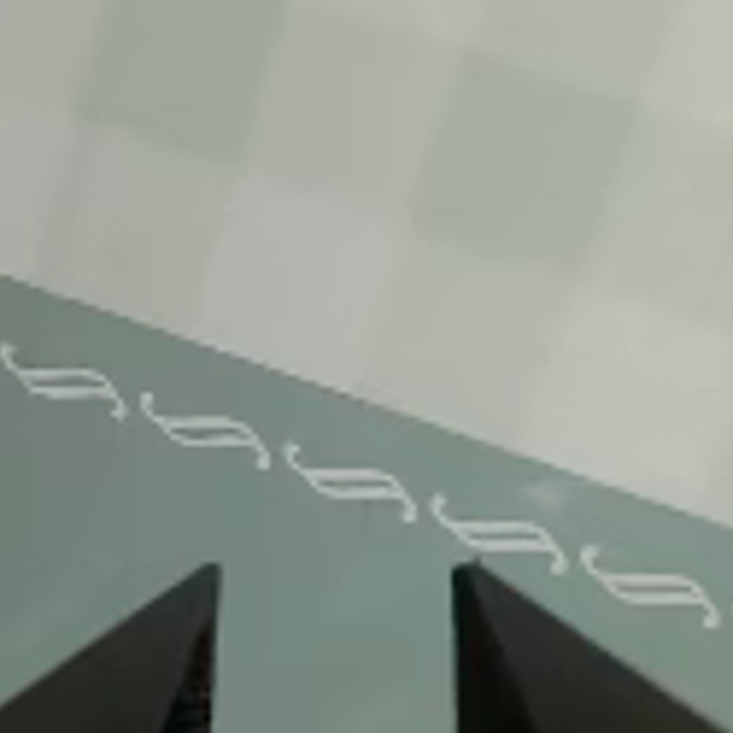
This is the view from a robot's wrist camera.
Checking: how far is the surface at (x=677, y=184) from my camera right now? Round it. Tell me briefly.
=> Around 30 cm.
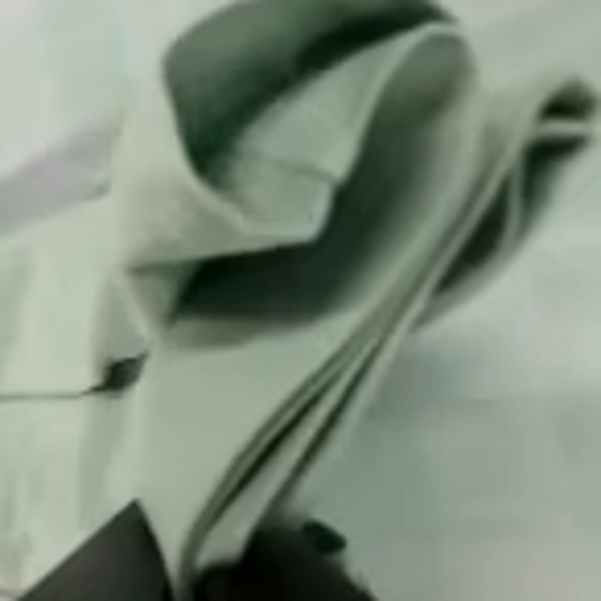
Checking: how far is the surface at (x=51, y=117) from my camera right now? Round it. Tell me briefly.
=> Around 34 cm.
